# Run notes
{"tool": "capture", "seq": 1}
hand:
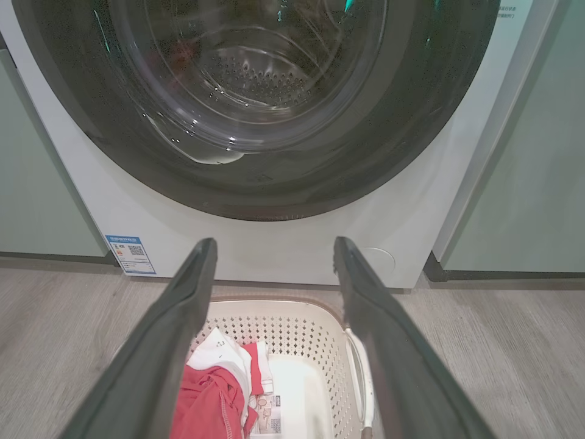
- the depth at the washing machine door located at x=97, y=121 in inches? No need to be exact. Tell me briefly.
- It's roughly 14 inches from the lens.
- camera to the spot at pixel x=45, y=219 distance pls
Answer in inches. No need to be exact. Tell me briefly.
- 21 inches.
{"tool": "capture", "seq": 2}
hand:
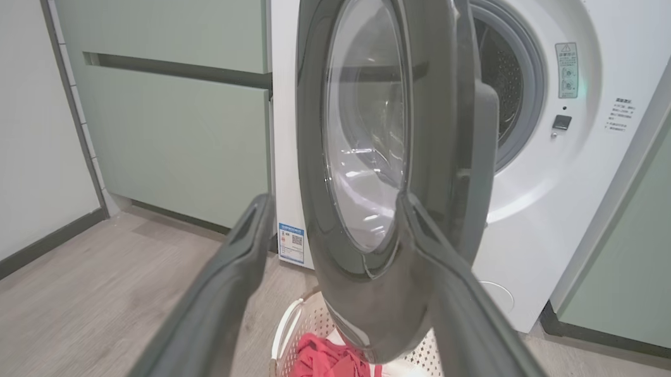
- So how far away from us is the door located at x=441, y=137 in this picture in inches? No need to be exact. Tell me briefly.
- The camera is 5 inches from the door located at x=441, y=137.
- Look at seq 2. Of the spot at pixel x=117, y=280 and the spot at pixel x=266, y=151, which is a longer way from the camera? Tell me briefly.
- That's the spot at pixel x=117, y=280.
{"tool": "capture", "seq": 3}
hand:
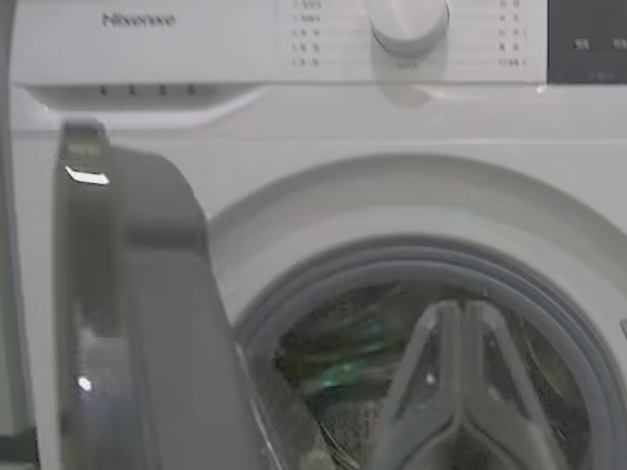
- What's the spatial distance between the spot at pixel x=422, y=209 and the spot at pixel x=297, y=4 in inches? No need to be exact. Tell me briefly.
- roughly 6 inches
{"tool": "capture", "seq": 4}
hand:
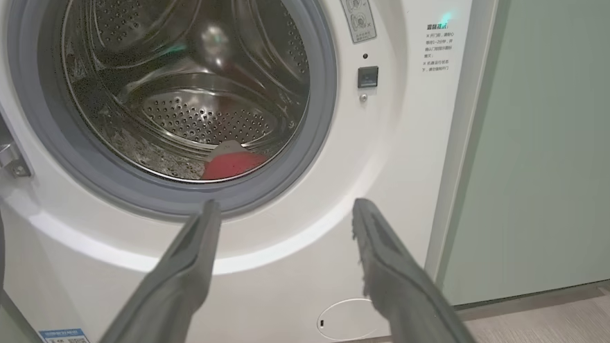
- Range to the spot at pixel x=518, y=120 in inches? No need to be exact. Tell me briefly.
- The camera is 16 inches from the spot at pixel x=518, y=120.
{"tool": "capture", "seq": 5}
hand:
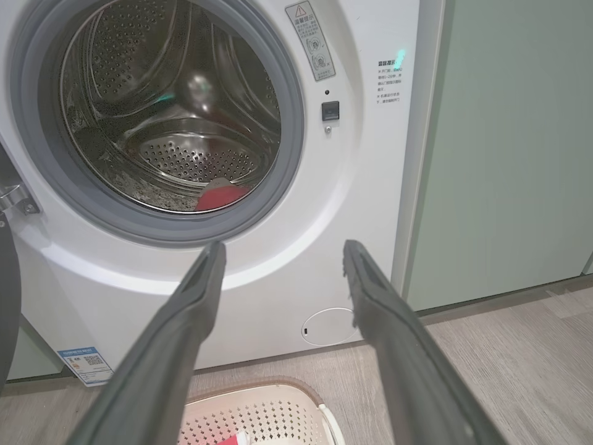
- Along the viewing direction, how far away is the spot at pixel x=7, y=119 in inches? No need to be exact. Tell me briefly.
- 13 inches, roughly.
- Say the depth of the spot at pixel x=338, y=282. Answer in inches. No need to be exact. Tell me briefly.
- It's roughly 20 inches from the lens.
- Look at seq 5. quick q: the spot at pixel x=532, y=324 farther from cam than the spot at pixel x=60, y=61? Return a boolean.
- true
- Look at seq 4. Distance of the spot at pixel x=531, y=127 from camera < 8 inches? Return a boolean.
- false
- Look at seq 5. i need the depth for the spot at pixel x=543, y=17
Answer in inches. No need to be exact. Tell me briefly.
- Looks like 13 inches.
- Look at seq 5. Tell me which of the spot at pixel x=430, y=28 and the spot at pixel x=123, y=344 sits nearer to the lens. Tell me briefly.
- The spot at pixel x=430, y=28.
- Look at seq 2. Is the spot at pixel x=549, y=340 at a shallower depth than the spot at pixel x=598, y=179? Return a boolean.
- false
